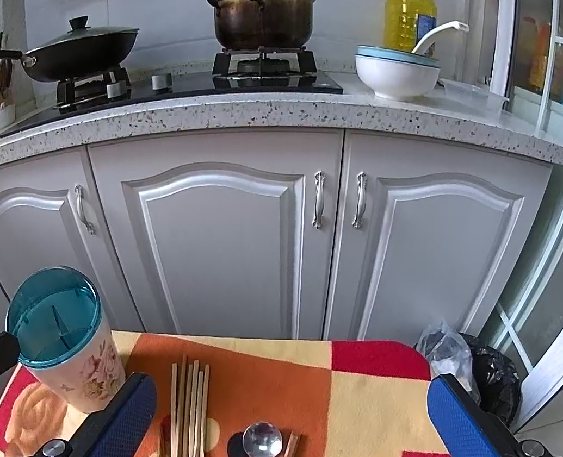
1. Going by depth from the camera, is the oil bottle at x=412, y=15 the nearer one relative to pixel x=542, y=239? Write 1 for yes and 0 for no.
0
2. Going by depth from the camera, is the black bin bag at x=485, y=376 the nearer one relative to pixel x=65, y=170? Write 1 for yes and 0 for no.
0
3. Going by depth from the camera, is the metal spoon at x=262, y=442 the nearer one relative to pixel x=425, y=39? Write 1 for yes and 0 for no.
1
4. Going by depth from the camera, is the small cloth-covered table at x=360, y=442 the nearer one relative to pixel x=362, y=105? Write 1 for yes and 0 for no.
1
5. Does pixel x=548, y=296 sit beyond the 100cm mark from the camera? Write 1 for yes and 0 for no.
0
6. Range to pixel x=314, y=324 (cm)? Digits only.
74.3
